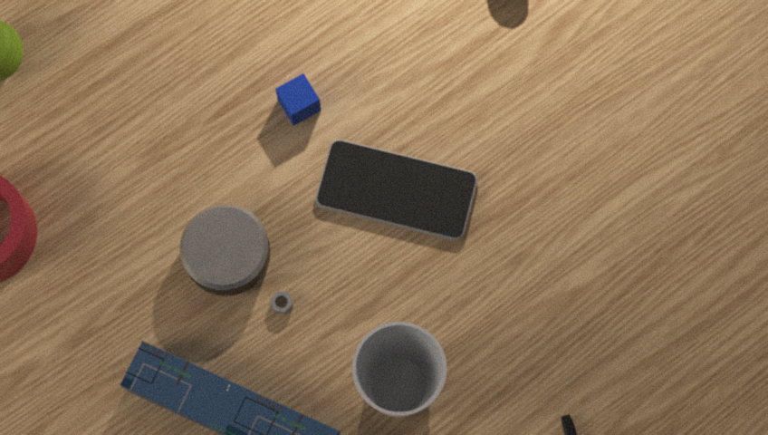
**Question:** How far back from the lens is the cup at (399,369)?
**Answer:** roughly 1.35 m

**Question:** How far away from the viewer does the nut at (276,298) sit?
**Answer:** roughly 1.37 m

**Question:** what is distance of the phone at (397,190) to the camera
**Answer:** roughly 1.39 m

